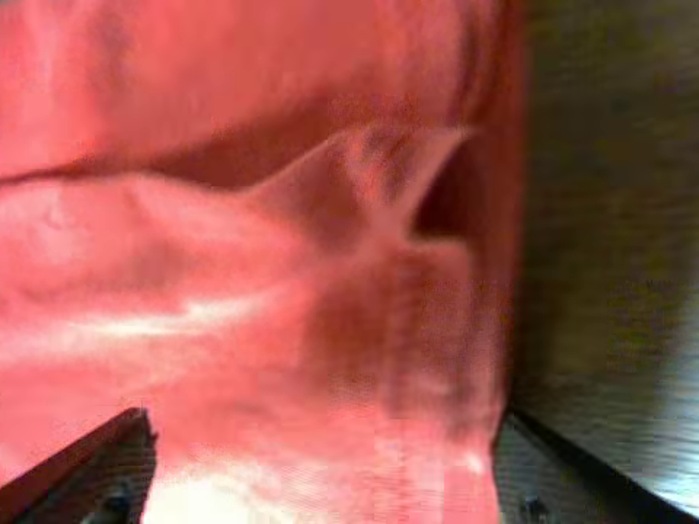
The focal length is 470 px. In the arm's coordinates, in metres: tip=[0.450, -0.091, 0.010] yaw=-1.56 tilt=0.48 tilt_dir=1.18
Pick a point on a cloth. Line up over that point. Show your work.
Cloth: at (192, 187)
Going straight down, the gripper lands at: (355, 392)
Offset right in the picture ~ -0.044 m
Offset up in the picture ~ 0.046 m
Picture right, in the arm's axes = (cos(yaw), sin(yaw)) = (cos(-1.56), sin(-1.56)) = (0.011, -1.000)
Picture up, in the arm's axes = (-sin(yaw), cos(yaw)) = (1.000, 0.011)
Move = offset right * picture right + offset up * picture up = -0.044 * (0.011, -1.000) + 0.046 * (1.000, 0.011) = (0.046, 0.045) m
Goal = tip + move = (0.450, -0.091) + (0.046, 0.045) = (0.496, -0.046) m
Distance to move = sqrt(0.046**2 + 0.045**2) = 0.064 m
Lined up already (within 0.02 m)? 0.064 >= 0.02, so no
